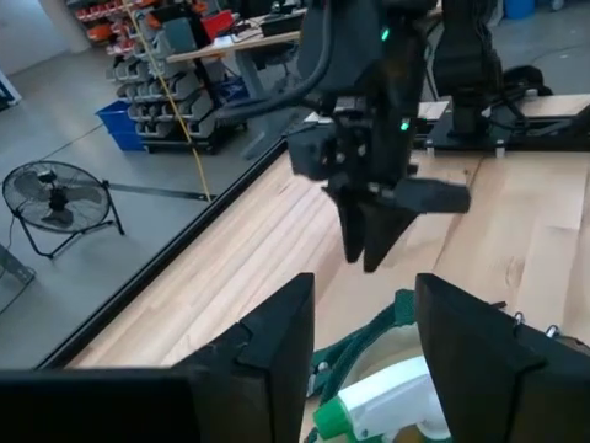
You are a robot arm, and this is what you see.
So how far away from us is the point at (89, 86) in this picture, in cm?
Roughly 558.4 cm.
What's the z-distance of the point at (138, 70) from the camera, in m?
Roughly 3.312 m.
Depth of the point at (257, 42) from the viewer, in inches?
Roughly 93.0 in.
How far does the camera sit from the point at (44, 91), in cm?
Roughly 584.9 cm.
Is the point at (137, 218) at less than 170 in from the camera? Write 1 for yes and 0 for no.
1
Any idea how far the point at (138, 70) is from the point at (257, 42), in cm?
Roughly 141.3 cm.
